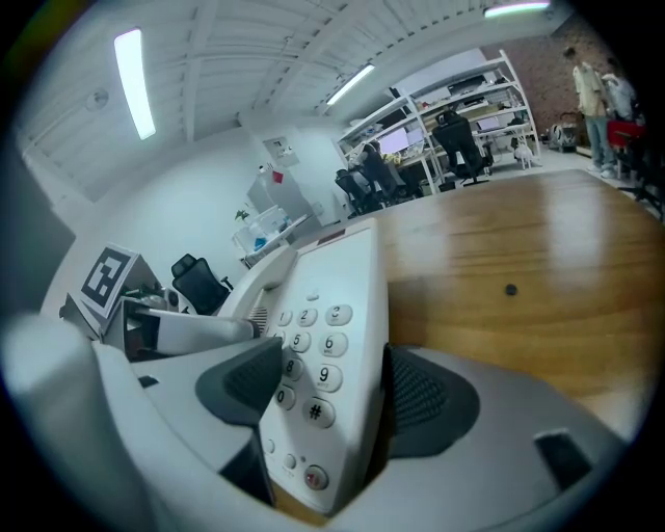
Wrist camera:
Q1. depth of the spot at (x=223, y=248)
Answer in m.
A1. 1.94

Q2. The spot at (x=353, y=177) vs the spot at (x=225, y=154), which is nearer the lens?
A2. spot at (x=225, y=154)

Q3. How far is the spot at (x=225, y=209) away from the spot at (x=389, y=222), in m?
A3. 2.40

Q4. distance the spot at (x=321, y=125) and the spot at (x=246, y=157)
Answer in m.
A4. 2.24

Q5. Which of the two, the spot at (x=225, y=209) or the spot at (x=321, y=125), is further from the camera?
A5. spot at (x=321, y=125)

